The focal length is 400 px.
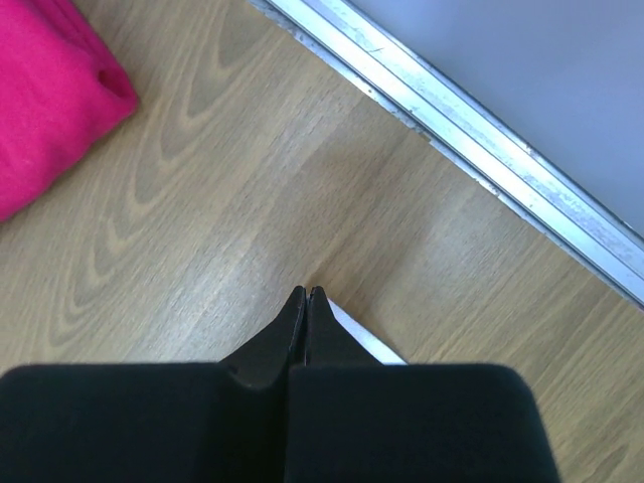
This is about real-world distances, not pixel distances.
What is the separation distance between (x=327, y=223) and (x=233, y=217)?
0.046 meters

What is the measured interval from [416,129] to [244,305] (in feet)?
0.409

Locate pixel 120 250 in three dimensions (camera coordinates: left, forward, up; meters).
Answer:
(0.104, 0.200, -0.003)

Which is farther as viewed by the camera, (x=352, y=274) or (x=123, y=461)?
(x=352, y=274)

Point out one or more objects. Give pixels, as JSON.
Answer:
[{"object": "white tee", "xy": [374, 348]}]

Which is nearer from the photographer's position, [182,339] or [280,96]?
[280,96]

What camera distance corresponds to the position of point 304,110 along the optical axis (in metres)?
0.184

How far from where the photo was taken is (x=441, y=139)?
0.198 m

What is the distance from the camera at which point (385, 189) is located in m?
0.190

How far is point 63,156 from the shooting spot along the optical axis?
6.70 inches

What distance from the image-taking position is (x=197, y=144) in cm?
18.8

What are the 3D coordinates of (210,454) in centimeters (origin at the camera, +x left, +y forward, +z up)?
(1.0, 3.6, -1.9)

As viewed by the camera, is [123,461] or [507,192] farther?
[507,192]

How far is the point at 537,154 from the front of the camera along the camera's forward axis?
8.49 inches

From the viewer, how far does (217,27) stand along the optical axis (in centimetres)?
17.8

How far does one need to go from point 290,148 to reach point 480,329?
132 mm

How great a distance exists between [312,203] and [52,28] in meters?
0.124

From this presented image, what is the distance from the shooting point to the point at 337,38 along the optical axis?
0.186 m
